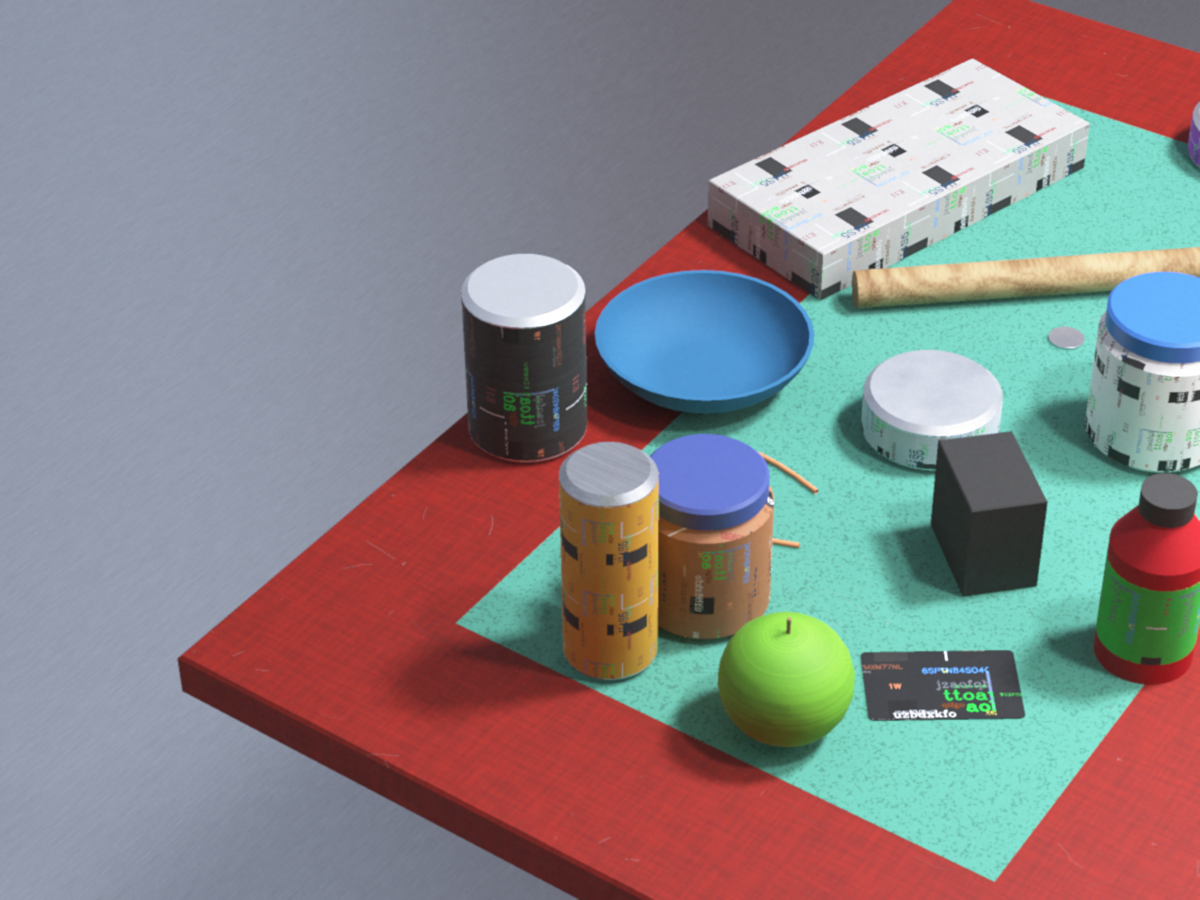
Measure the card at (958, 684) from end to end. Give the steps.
Real size ≈ 8.6 cm
Endpoints: (864, 686), (1019, 684)
Size in the image = √((1019 − 864)² + (686 − 684)²) = 155 px
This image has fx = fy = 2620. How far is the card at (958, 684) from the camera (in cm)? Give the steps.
Depth = focal length × real size / size in the image = 2620 × 8.6 / 155 = 145.4 cm
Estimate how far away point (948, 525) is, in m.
1.517
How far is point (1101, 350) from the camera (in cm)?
156.8
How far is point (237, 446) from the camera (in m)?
2.742
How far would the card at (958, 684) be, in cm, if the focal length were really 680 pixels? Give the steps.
Depth = focal length × real size / size in the image = 680 × 8.6 / 155 = 37.7 cm
